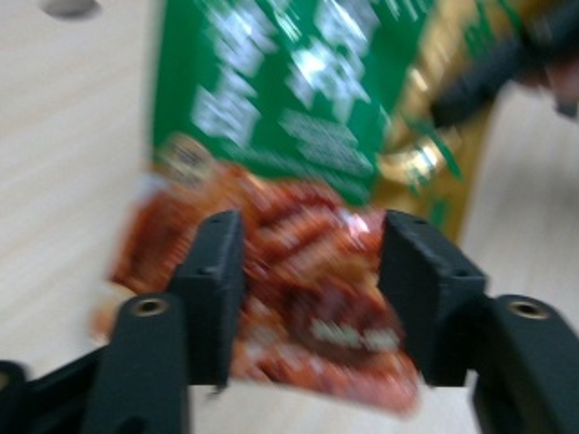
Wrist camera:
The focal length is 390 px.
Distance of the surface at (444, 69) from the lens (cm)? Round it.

17 cm

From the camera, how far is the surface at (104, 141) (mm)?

263 mm

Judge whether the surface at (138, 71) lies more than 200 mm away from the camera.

yes

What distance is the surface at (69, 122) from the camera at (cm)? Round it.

27 cm

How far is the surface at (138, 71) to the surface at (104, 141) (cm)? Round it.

8 cm

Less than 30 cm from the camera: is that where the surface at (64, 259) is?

yes

